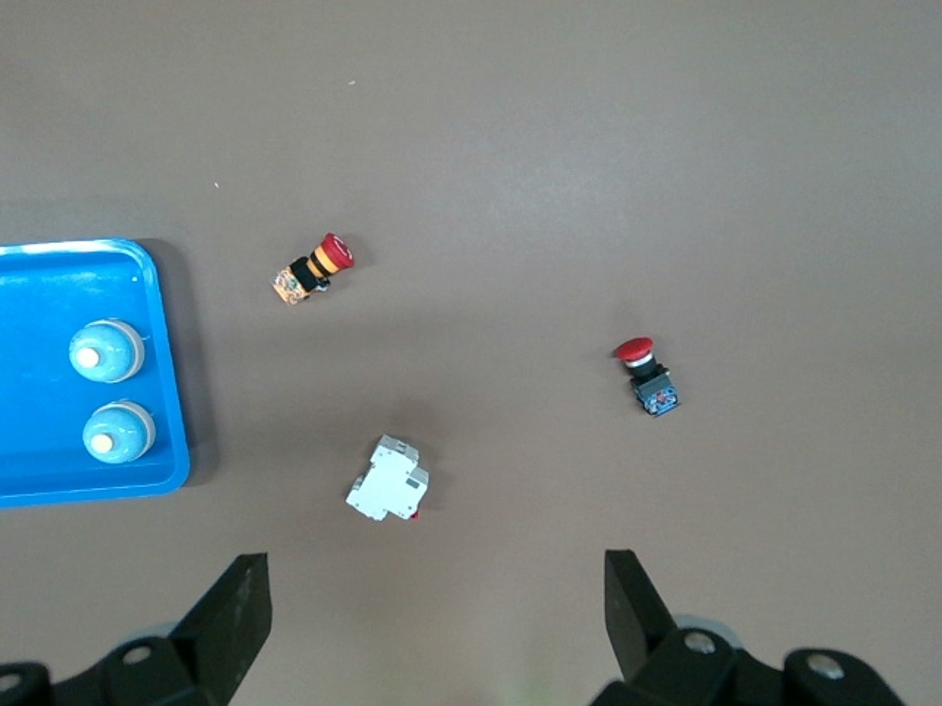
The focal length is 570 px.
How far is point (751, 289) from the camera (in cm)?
59.1
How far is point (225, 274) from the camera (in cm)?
57.9
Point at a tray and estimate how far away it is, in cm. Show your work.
Pixel: (61, 287)
Edge pixels: (78, 242), (96, 499)
Size in pixels = sqrt((96 - 78)^2 + (499 - 242)^2) = 258 px
Real size ≈ 26.2 cm
Distance = focal length * real size / size in pixels = 570 * 26.2 / 258 = 57.9 cm
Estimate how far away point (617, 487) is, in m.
0.631
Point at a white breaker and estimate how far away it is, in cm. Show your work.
Pixel: (393, 484)
Edge pixels: (374, 519), (410, 447)
Size in pixels = sqrt((410 - 374)^2 + (519 - 447)^2) = 80 px
Real size ≈ 8.4 cm
Distance = focal length * real size / size in pixels = 570 * 8.4 / 80 = 59.9 cm
